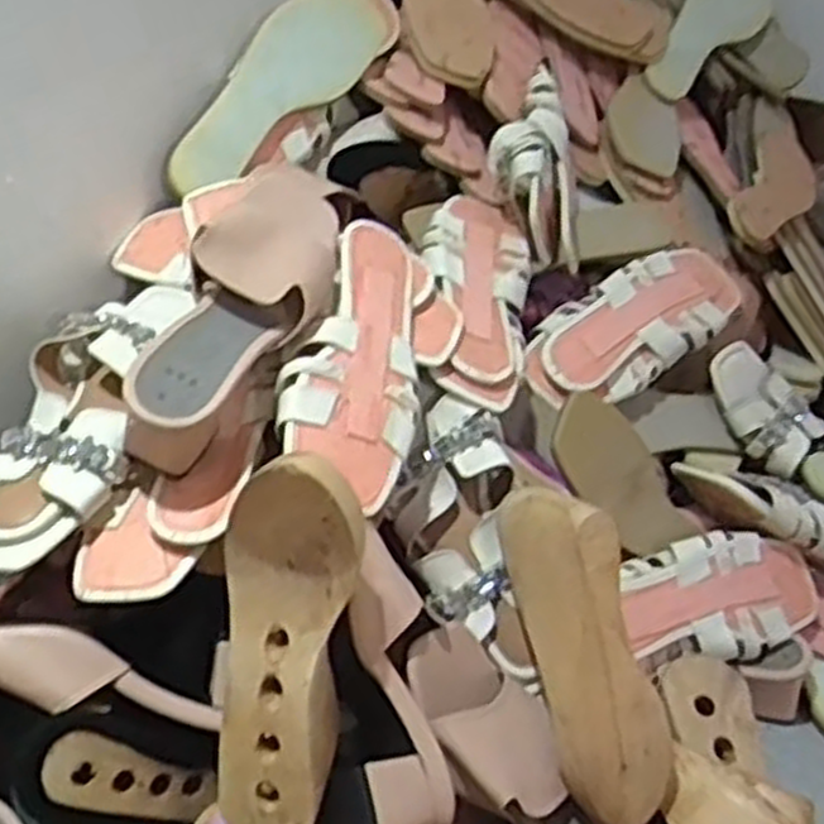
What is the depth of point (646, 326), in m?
0.87
